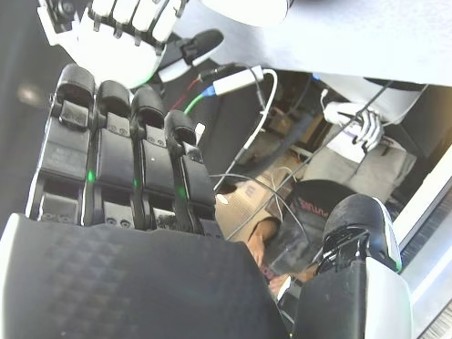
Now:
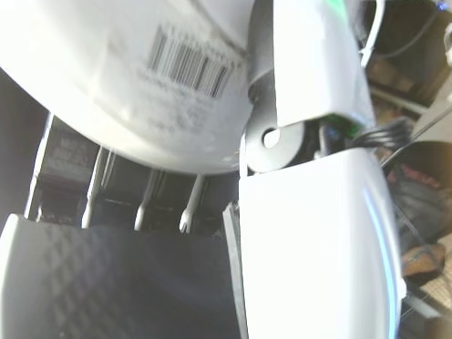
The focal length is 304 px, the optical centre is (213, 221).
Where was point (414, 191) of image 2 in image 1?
[309, 220]
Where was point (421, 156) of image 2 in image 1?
[313, 191]
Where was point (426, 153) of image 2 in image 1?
[317, 189]
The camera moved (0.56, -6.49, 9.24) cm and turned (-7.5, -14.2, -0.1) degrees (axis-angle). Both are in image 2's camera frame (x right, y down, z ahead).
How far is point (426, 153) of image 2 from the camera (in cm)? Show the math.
Match in image 1: (317, 189)
Lens distortion: too large to triangulate
Depth: about 114.7 cm
